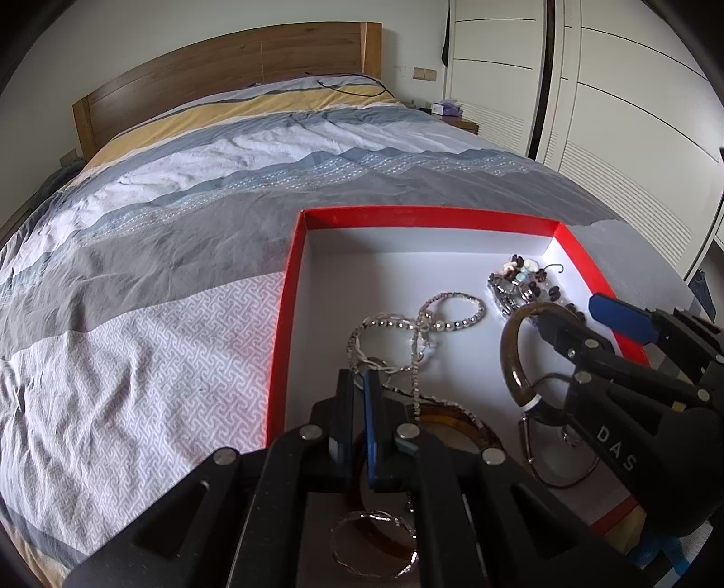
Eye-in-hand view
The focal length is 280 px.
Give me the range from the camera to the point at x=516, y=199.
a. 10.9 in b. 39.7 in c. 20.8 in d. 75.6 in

a. 10.9 in

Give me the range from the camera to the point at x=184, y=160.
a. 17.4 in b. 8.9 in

a. 17.4 in

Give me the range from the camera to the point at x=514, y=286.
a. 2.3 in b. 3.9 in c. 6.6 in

c. 6.6 in

